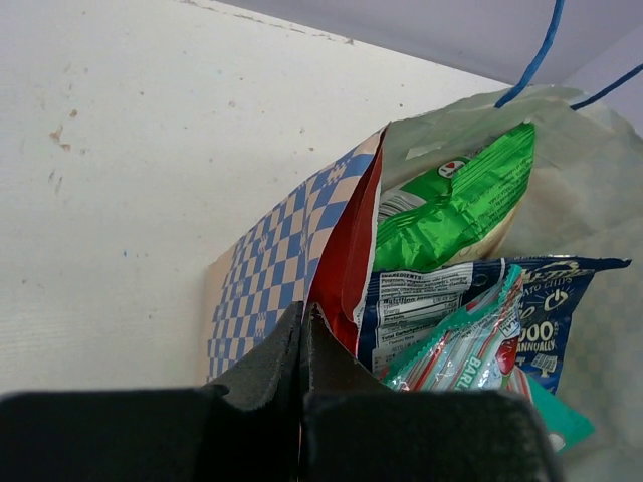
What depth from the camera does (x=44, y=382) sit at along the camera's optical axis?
301 millimetres

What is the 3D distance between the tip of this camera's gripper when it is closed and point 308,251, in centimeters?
2.3

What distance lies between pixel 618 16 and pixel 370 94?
468 mm

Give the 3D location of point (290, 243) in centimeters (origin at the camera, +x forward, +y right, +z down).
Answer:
(18.6, -1.8, 0.0)

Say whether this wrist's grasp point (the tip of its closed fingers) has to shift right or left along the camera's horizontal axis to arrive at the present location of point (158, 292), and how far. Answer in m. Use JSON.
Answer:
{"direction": "left", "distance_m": 0.147}

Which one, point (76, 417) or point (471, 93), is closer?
point (76, 417)

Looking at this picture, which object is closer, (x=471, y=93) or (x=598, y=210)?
(x=598, y=210)

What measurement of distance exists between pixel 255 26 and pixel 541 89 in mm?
397

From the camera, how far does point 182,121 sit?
1.391 feet

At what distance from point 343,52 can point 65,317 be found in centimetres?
48.6

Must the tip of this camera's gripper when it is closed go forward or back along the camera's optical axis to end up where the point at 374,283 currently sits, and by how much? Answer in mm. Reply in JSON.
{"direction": "forward", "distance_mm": 45}

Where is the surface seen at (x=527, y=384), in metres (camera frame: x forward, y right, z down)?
(0.222, 0.115, 0.080)

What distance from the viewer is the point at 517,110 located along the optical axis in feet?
0.866

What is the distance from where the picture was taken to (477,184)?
24.9 cm

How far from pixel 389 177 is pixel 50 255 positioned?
29.2 centimetres

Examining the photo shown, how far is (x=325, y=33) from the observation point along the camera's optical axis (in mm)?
567

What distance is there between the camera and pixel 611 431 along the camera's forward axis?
0.252 metres

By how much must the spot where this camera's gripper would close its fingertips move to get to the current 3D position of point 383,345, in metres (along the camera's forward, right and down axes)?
(0.046, 0.036, 0.026)

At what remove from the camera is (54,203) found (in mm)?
344

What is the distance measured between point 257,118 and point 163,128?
110 millimetres

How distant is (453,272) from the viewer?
198mm

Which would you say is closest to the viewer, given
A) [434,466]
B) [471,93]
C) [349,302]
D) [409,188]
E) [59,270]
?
[434,466]

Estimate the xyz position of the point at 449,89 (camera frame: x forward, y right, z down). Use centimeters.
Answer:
(65.6, 20.5, -26.0)

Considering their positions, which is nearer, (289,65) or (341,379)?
(341,379)

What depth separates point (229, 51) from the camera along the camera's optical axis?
0.482m

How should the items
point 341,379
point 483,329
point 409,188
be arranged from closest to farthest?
point 341,379, point 483,329, point 409,188

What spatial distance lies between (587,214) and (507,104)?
0.341ft
